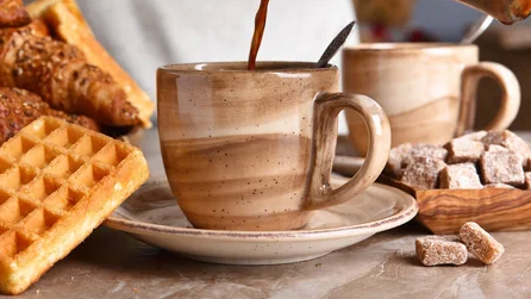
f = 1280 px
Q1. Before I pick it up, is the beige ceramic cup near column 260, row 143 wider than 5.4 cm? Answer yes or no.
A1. yes

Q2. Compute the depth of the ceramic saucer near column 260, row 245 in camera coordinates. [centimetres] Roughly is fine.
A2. Estimated at 58 cm.

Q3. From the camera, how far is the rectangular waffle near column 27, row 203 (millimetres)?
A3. The camera is 623 mm from the rectangular waffle near column 27, row 203.

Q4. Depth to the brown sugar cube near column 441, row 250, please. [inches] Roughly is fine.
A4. Depth: 24 in.

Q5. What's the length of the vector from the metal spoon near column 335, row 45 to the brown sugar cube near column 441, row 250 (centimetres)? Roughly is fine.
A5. 12 cm

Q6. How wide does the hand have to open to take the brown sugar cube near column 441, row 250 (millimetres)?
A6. That'd be about 14 mm.

